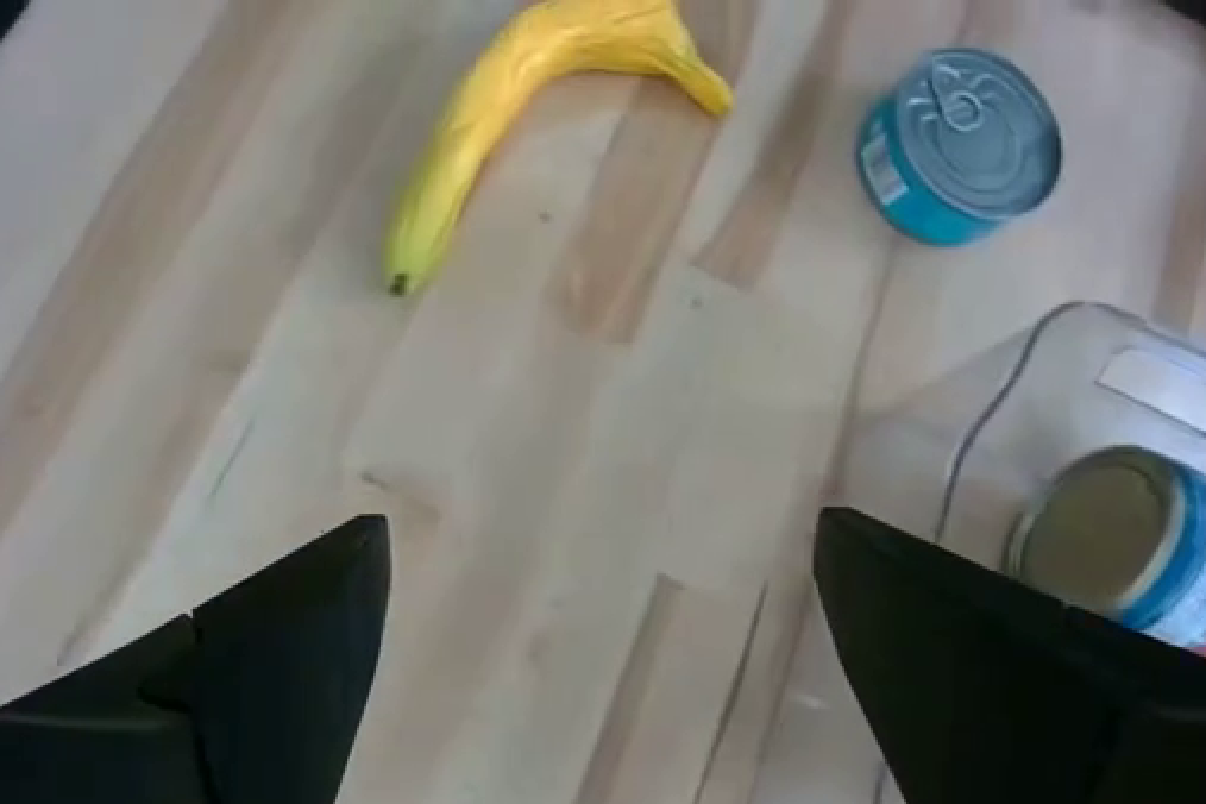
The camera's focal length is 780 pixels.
**I need the width of the can located at (962,129). Use millimeters.**
Approximately 91 mm

**What depth does the camera see the can located at (962,129) at (millimeters)?**
Approximately 346 mm

**depth of the banana
Use millimeters.**
Approximately 325 mm

**How far apart, point to point, are the can located at (962,129) and the banana located at (624,36) (millimeters)?**
Approximately 159 mm

